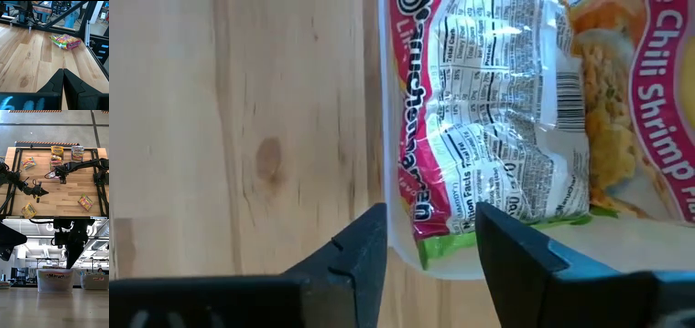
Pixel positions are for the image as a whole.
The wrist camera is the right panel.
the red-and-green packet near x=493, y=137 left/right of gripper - Right
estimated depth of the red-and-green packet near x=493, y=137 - 5 in
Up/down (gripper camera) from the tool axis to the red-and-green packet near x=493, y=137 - Up
